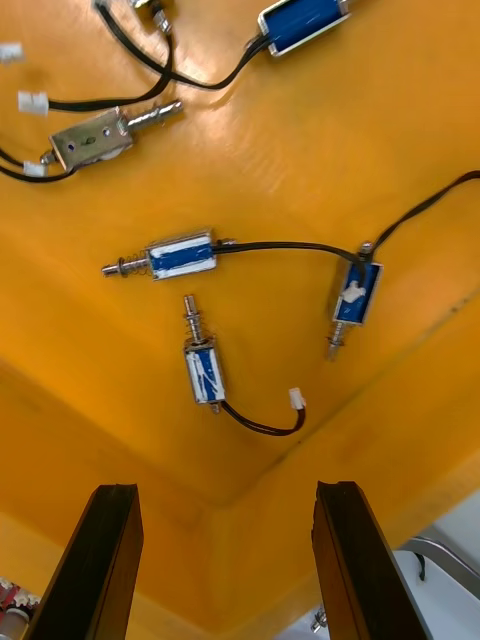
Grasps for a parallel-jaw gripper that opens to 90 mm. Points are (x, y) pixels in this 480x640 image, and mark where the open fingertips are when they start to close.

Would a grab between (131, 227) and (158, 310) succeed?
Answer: No

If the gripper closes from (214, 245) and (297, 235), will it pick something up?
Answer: No

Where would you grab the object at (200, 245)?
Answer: [[239, 277], [272, 200]]

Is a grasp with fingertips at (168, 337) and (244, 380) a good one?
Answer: Yes

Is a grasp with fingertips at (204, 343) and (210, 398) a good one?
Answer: No

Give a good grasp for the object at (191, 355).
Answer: [[165, 361], [242, 348]]

